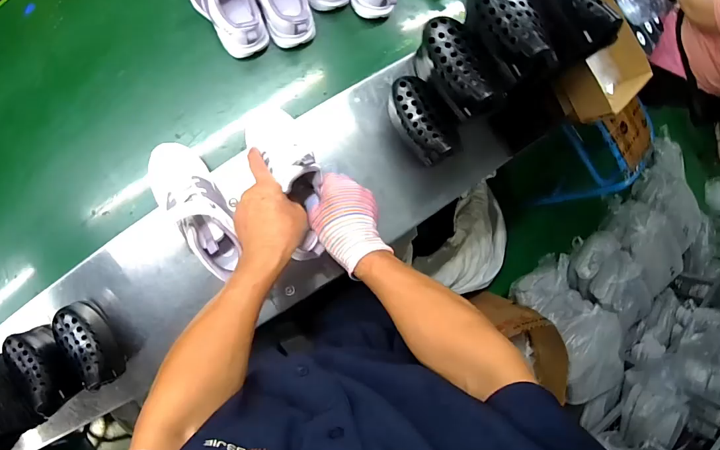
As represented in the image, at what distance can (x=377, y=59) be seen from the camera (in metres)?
0.661

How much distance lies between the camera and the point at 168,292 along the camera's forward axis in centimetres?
55.7

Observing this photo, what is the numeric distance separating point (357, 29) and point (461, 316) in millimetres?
509

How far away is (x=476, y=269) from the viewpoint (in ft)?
4.231

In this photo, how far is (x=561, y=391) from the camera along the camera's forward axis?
1.124 metres

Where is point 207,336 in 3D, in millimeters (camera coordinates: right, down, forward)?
(-139, 104, 346)

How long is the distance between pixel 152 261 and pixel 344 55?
461 mm

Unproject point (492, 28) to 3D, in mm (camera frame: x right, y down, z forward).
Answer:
(174, -238, 441)

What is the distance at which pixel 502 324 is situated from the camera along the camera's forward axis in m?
1.084

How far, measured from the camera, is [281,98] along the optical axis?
61.3cm

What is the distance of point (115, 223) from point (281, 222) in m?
0.301

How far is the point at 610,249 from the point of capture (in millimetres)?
1353

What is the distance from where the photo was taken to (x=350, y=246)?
1.602 ft

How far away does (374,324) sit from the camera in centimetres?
56.7

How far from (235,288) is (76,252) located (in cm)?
36.7

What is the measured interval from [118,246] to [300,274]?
0.295 m

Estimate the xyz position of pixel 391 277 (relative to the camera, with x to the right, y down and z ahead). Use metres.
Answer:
(0.035, 0.058, 0.448)

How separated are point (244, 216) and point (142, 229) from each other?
213 millimetres
